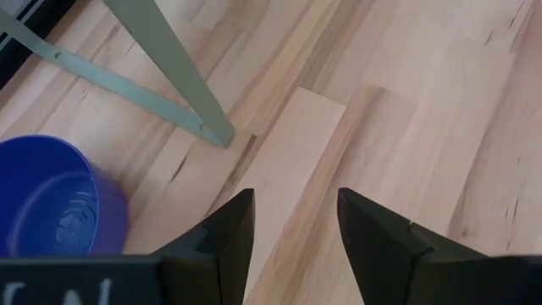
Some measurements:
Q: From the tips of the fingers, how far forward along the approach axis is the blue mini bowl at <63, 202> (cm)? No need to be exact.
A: 9 centimeters
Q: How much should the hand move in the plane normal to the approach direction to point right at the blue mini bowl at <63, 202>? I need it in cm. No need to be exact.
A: Left: 17 centimeters, down: 5 centimeters
